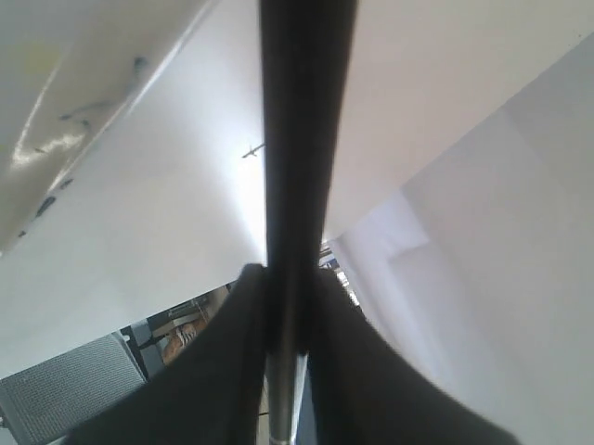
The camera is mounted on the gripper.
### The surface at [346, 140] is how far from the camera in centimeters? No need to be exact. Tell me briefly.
30 cm or so.

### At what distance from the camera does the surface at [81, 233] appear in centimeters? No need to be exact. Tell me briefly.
Roughly 22 cm from the viewpoint.

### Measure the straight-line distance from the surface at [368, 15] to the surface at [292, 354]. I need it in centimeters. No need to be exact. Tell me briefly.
About 14 cm.

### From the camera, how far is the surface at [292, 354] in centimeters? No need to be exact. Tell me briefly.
I'd estimate 11 cm.

